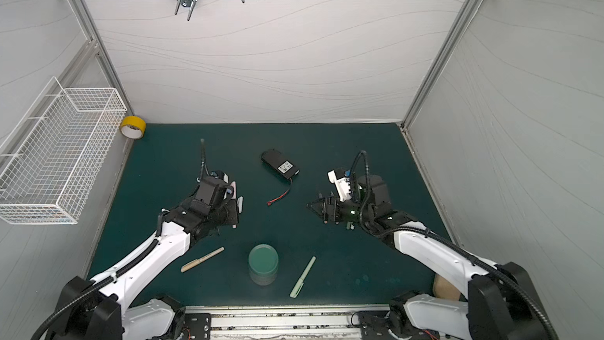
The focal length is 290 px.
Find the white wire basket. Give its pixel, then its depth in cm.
(48, 168), 69.8 cm
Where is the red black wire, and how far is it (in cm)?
(272, 200), 99.8 cm
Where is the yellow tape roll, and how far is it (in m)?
(132, 126), 1.164 m
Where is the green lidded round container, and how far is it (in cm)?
(263, 259), 76.8 cm
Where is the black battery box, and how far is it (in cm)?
(271, 156), 110.6 cm
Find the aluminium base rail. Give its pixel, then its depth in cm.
(230, 326), 76.3 cm
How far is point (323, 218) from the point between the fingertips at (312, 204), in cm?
8.8
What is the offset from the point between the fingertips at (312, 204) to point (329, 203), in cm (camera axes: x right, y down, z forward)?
3.1, -2.0, -8.2
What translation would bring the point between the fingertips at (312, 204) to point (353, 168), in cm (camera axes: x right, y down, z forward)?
9.0, -11.3, -9.5
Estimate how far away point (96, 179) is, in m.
0.67
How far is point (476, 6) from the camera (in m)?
0.87
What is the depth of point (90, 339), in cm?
39.9
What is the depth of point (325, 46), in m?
0.98
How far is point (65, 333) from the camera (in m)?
0.41
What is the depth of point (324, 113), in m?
1.24
